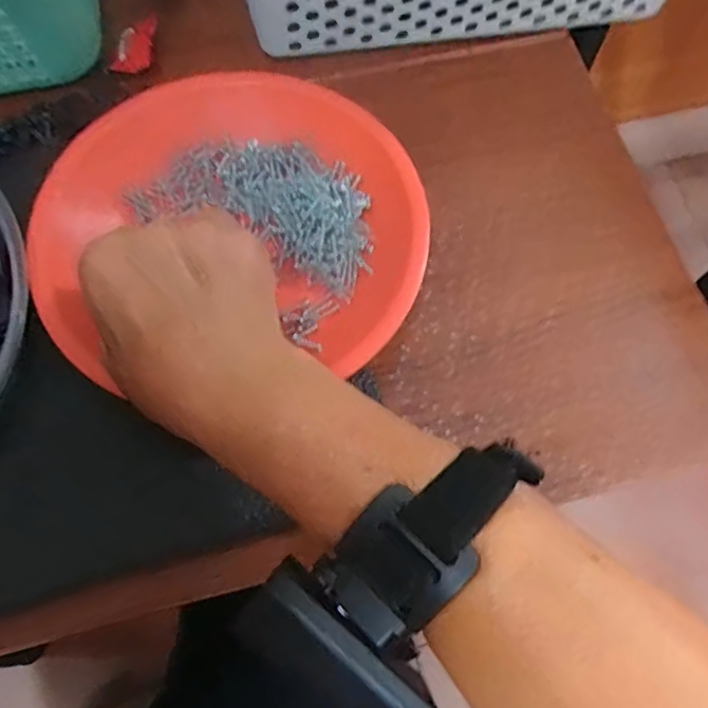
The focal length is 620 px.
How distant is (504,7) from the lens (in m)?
0.387

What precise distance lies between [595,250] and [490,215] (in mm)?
63

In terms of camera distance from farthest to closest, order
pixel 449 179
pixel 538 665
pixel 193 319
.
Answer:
pixel 449 179, pixel 193 319, pixel 538 665

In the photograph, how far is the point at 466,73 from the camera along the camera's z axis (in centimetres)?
40.7

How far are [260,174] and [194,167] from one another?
0.038 metres

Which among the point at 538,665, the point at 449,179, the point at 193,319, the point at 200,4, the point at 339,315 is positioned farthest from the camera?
the point at 200,4

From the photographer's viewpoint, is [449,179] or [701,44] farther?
[701,44]

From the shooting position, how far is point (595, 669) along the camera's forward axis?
0.162m

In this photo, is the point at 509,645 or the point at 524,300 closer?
the point at 509,645

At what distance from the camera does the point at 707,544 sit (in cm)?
89.0

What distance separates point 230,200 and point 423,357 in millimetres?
137

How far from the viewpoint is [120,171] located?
34.5 cm

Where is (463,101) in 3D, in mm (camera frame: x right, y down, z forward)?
(70, -162, 399)

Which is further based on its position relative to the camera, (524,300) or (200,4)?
(200,4)

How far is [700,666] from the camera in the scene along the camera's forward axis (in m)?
0.161

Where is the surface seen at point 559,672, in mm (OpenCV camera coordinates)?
(55, 85, 165)

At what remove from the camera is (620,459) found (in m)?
0.320

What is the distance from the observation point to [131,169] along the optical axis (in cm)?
34.7

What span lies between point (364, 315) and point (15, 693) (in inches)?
20.71

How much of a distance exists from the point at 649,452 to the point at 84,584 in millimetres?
282

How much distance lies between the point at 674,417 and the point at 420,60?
0.271 meters

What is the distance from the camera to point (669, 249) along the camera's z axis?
0.354 meters

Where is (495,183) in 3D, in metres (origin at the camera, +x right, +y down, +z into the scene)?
(0.085, -0.103, 0.376)
